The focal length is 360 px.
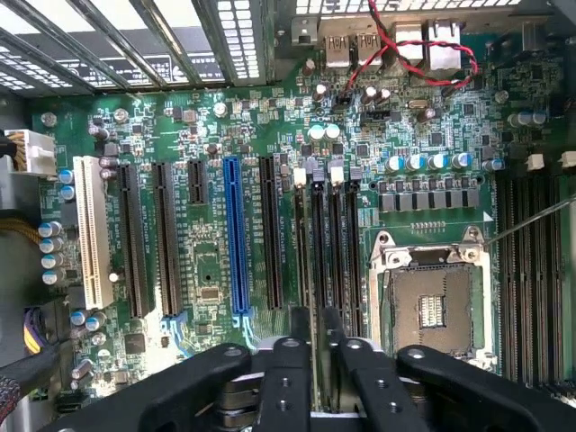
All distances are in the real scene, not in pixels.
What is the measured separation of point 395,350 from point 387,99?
0.152 metres

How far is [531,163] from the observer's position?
0.655ft

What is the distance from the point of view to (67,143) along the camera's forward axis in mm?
207

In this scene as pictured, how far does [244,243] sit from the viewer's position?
0.209 meters

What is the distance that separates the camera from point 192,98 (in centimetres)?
20.9

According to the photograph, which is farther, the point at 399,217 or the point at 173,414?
the point at 399,217

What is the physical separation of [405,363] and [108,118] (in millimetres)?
203

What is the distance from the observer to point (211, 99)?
209mm

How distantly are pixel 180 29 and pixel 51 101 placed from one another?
8.7cm

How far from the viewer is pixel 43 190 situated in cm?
20.7

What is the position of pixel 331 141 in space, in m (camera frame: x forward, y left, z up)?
(0.212, -0.027, 0.047)

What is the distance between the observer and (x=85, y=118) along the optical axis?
20.7cm

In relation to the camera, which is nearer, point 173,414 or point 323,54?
point 173,414

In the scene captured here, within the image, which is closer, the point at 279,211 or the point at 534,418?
the point at 534,418

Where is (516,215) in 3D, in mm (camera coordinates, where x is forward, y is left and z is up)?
(215, -141, 3)

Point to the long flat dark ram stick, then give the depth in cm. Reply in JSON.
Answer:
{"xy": [316, 270], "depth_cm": 21.3}

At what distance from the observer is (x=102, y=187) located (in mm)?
205

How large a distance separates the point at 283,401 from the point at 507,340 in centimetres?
19.9
